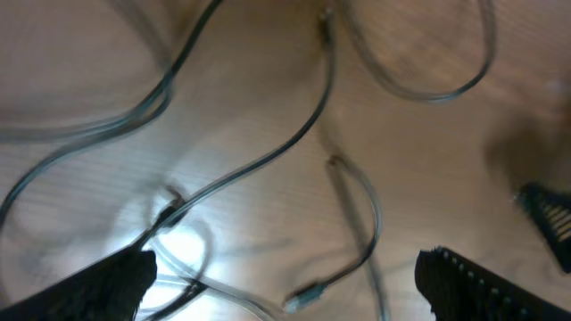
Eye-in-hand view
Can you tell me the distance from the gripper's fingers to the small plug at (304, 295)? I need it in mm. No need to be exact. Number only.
225
